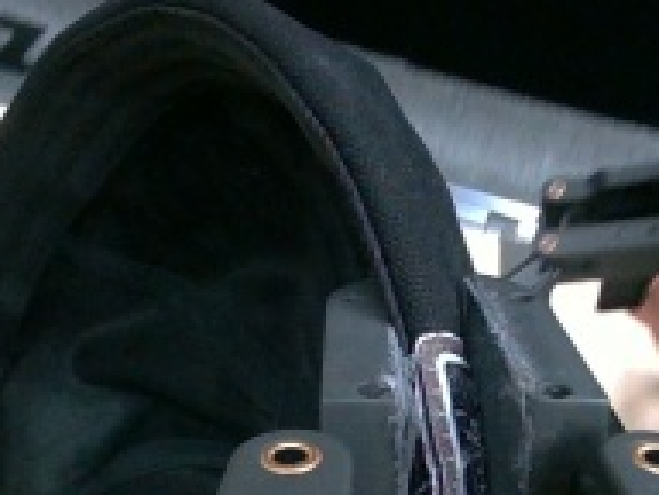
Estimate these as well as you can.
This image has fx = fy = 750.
[request] Give me the depth of point (451,73). Tell me briefly.
[reply] The camera is 1.42 m from point (451,73).
[request] From where this photo was taken, how far away is point (492,262)? Tell me briefly.
[reply] Looks like 0.40 m.
[request] I'd like the distance from the camera to point (526,132). Tell me briefly.
[reply] I'd estimate 1.40 m.
[request] how far point (465,125) from point (8,42)
Tell me briefly.
[reply] Roughly 0.88 m in a straight line.
[request] Report the depth value at point (441,1). Tell me briefly.
[reply] Around 1.32 m.
[request] Who is nearer to the camera, point (465,125) or point (657,458)? Tell me briefly.
[reply] Point (657,458), I think.
[request] What distance is point (8,42) from the camera at? Tell me briefly.
[reply] Close to 1.48 m.
